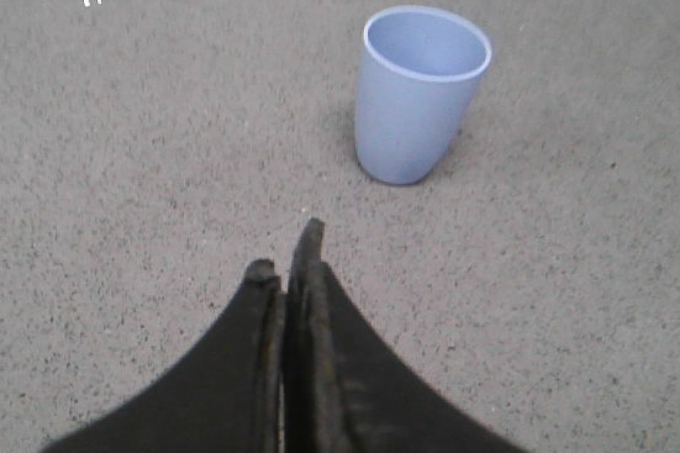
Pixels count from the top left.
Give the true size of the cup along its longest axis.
0.117 m

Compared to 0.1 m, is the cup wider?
No

